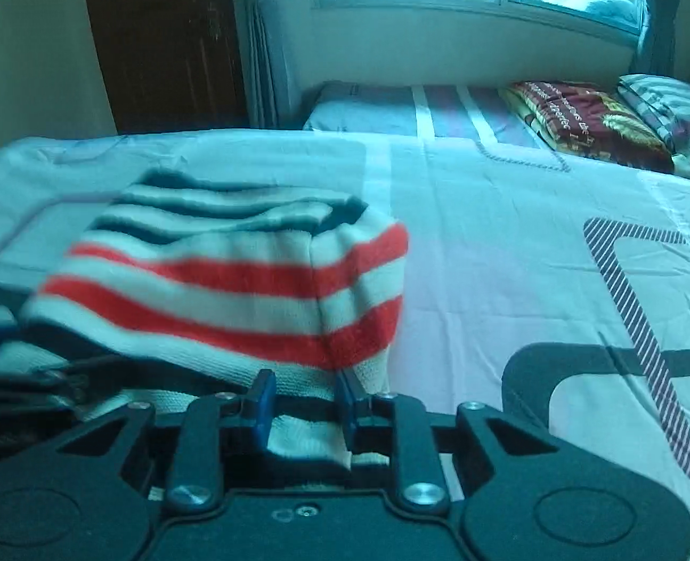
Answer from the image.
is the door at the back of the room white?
No, it's dark brown.
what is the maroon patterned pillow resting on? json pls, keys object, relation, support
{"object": "maroon patterned pillow", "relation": "on", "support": "bed in the background"}
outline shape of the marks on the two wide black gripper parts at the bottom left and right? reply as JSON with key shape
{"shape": "oval"}
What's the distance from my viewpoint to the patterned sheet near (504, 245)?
29.3 cm
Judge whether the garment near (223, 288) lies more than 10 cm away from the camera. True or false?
true
